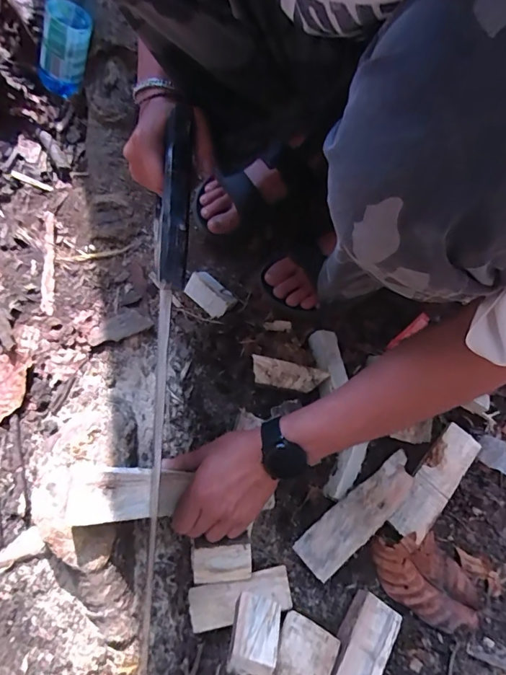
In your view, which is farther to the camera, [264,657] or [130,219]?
[130,219]

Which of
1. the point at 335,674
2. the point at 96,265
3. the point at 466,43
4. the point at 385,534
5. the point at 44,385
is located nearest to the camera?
the point at 466,43

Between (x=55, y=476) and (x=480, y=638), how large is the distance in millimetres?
503

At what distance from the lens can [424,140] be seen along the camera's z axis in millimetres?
184

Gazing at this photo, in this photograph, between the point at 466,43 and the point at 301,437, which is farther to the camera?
the point at 301,437

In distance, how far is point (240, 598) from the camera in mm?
459

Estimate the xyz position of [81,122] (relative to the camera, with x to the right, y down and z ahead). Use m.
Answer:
(-0.262, -0.328, 0.670)

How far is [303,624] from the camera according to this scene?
0.443m

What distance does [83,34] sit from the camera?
0.632 meters

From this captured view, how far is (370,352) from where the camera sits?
590mm

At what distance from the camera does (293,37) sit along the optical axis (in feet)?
1.221

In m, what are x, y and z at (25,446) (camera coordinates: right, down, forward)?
(-0.268, 0.129, 0.515)

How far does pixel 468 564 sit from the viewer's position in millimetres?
511

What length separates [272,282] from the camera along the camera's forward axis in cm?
59.6

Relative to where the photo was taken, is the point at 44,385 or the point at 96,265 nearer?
the point at 44,385

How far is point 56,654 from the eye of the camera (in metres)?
0.459

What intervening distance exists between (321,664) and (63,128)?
77.5cm

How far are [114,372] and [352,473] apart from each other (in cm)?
32.5

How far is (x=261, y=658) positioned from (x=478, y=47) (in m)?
0.482

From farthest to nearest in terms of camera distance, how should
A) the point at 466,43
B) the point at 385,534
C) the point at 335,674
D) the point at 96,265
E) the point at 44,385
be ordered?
the point at 96,265 → the point at 44,385 → the point at 385,534 → the point at 335,674 → the point at 466,43

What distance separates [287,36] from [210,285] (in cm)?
30.7

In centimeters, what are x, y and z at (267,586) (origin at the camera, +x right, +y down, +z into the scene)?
(1.5, 27.0, 47.4)

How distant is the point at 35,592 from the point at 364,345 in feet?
1.579
